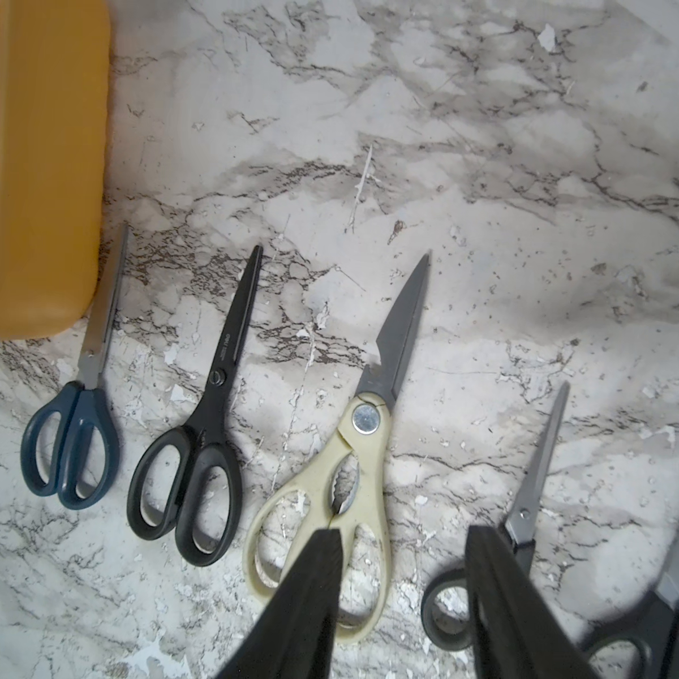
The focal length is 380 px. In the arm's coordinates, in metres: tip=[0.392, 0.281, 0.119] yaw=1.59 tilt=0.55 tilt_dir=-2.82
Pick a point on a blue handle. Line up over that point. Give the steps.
Blue handle: at (64, 402)
Spot straight below the gripper: (432, 453)
Offset right in the picture ≈ -0.231 m
Offset up in the picture ≈ 0.020 m
Picture right, in the arm's axes = (cos(yaw), sin(yaw)) = (cos(1.59), sin(1.59)) = (-0.019, 1.000)
Picture up, in the arm's axes = (-sin(yaw), cos(yaw)) = (-1.000, -0.019)
Move = offset right × picture right + offset up × picture up = -0.231 × (-0.019, 1.000) + 0.020 × (-1.000, -0.019) = (-0.016, -0.231) m
New position = tip + move = (0.392, 0.281) + (-0.016, -0.231) = (0.376, 0.050) m
Length of the move = √((-0.016)² + (-0.231)²) = 0.232 m
Lined up already (within 0.02 m)? 0.232 ≥ 0.02, so no
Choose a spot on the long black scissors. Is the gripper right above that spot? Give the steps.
Long black scissors: at (664, 626)
Spot straight below the gripper: (432, 453)
Offset right in the picture ≈ 0.106 m
Offset up in the picture ≈ -0.067 m
Picture right, in the arm's axes = (cos(yaw), sin(yaw)) = (cos(1.59), sin(1.59)) = (-0.019, 1.000)
Picture up, in the arm's axes = (-sin(yaw), cos(yaw)) = (-1.000, -0.019)
Move = offset right × picture right + offset up × picture up = 0.106 × (-0.019, 1.000) + (-0.067) × (-1.000, -0.019) = (0.065, 0.107) m
New position = tip + move = (0.392, 0.281) + (0.065, 0.107) = (0.457, 0.388) m
Length of the move = √(0.065² + 0.107²) = 0.125 m
Lined up (within 0.02 m)? 0.125 ≥ 0.02, so no
